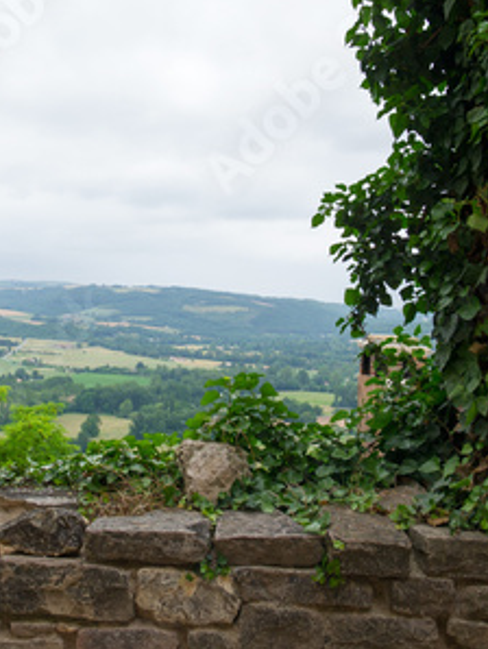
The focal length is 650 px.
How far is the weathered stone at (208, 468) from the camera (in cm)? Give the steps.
Endpoints: (177, 463), (248, 463)
Physical size ≈ 31.6 cm
Size in the image = 248 − 177 = 71 px
Depth = focal length × physical size ÷ size in the image = 650 × 31.6 ÷ 71 = 289.3 cm
